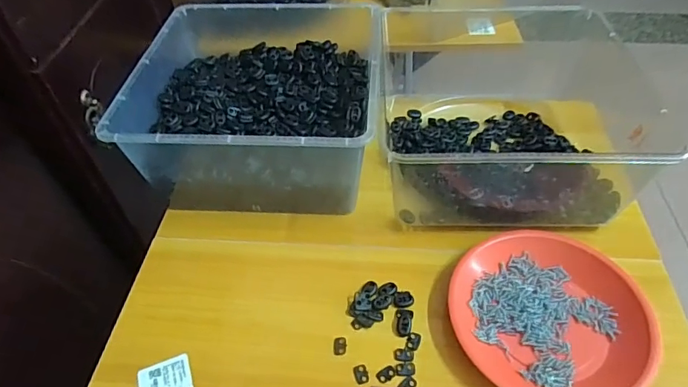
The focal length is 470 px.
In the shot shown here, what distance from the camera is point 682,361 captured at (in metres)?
0.453

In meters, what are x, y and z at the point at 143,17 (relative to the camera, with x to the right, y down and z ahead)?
(-0.321, -0.283, 0.757)

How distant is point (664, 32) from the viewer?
1.826 meters

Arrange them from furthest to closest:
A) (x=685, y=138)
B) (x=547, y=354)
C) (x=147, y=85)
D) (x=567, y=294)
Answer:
(x=685, y=138)
(x=147, y=85)
(x=567, y=294)
(x=547, y=354)

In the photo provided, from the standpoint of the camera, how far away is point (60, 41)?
57.4cm

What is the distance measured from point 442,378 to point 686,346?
0.800 feet

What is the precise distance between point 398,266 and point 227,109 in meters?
0.303

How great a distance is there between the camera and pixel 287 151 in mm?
541

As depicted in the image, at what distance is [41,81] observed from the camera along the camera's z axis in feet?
1.789

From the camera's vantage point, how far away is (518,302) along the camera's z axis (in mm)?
490

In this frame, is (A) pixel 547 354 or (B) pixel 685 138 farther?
(B) pixel 685 138

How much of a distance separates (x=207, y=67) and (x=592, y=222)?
0.559 metres

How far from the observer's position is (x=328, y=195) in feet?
1.878

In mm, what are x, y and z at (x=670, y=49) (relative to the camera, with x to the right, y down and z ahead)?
(1033, -457, 1477)

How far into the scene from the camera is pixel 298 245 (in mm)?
570

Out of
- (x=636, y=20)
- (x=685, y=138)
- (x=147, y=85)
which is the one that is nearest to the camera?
(x=147, y=85)

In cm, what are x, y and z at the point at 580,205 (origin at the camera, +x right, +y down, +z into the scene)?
(27.6, 1.4, 54.3)

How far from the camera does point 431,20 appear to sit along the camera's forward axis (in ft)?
3.083

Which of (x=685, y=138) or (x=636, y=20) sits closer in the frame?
(x=685, y=138)

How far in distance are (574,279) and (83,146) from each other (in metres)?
0.623

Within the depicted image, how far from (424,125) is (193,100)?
1.072 feet

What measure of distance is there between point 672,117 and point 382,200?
4.228 ft

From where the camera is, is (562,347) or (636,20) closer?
(562,347)
